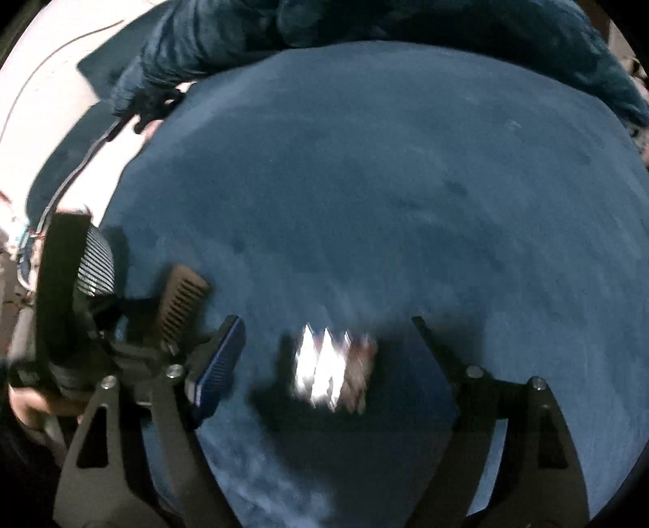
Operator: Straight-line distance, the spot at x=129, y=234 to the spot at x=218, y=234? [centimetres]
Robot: They're about 17.8 centimetres apart.
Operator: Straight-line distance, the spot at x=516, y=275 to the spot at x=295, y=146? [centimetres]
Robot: They're about 24.7 centimetres apart.
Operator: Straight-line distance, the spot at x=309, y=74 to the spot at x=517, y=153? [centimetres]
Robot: They're about 34.8 centimetres apart.
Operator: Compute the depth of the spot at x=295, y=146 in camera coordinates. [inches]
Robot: Roughly 10.1 inches.
